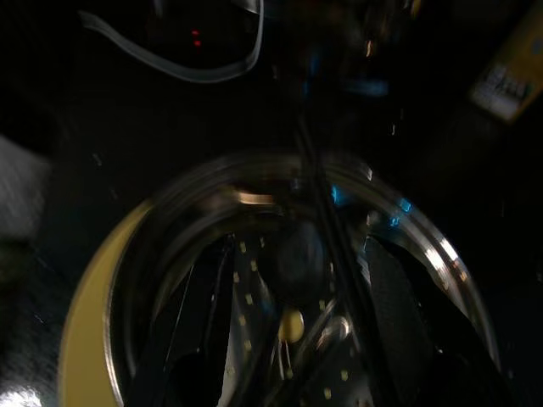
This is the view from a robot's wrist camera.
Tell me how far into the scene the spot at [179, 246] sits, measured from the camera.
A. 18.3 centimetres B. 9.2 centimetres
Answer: A.
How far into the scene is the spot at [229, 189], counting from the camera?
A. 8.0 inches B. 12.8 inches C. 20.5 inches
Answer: A.
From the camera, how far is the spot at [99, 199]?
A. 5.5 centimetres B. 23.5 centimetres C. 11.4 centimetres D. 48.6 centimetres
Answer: B.
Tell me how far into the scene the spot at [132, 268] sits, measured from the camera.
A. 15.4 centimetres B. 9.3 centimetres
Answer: A.
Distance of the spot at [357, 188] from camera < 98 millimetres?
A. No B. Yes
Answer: A.
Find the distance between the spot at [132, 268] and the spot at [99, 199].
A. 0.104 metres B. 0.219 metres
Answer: A.
